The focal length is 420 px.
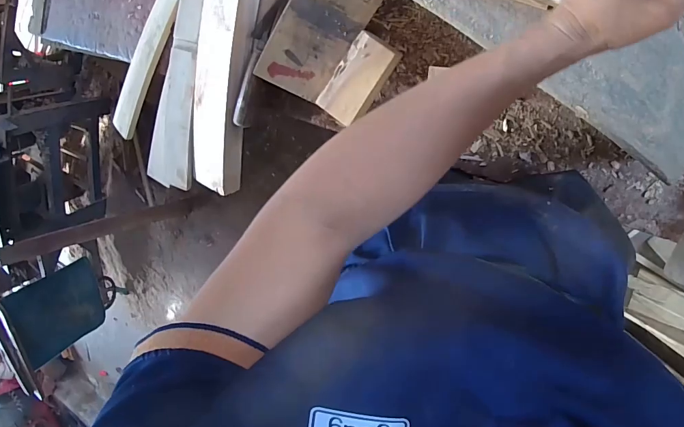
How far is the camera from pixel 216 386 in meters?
0.157

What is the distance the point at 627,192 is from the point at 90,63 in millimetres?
2244

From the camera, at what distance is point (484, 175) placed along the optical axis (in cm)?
58.4

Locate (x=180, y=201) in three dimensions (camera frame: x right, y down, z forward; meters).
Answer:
(-0.705, -0.037, 1.721)

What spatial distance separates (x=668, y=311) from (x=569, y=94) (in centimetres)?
94.1

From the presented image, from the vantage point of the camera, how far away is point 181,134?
74.0 cm

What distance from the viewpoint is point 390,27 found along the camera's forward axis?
21.94 inches

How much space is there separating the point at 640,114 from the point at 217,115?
0.615m

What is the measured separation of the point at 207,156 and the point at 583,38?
64.8 centimetres

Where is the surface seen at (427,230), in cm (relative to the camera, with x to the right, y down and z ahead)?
(7.3, 1.5, 35.4)

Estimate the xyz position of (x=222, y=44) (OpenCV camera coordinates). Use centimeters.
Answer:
(-20.2, -25.4, 60.8)

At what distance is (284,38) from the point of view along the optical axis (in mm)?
569

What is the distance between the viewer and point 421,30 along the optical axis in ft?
1.782

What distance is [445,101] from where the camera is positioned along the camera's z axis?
0.239 m

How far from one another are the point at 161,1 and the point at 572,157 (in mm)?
783

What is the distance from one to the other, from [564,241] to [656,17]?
0.208m

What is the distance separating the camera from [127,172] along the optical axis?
1727 millimetres

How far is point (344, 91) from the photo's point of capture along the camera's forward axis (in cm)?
58.4
